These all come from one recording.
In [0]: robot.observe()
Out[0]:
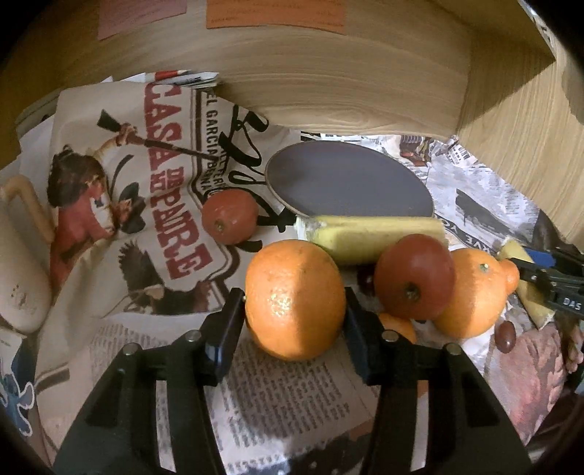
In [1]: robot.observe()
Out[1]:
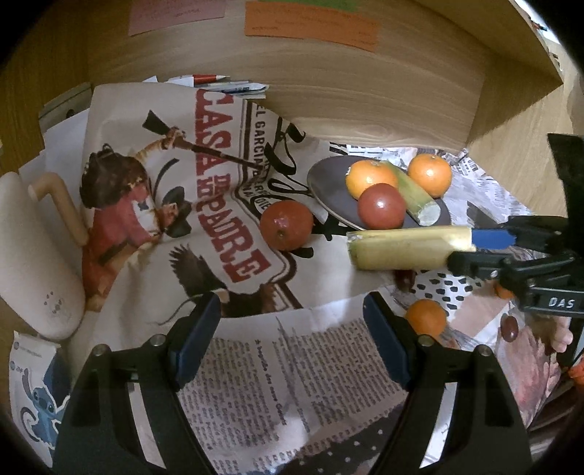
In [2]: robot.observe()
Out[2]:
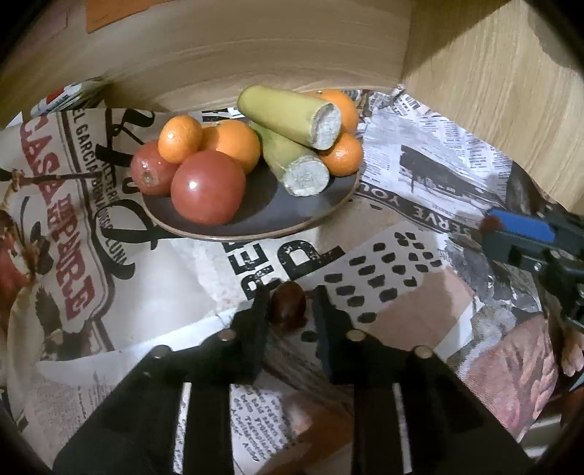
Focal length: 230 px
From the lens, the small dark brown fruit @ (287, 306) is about 4.3 inches away.
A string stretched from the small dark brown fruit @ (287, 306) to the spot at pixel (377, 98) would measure 16.2 inches.
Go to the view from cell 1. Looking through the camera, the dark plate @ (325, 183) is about 10.7 inches away.
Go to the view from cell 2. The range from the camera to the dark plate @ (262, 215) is 6.0 inches.
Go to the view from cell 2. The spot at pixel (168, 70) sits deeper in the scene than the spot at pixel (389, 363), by 5.2 inches.
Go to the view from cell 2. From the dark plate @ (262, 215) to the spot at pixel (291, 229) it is 1.3 inches.
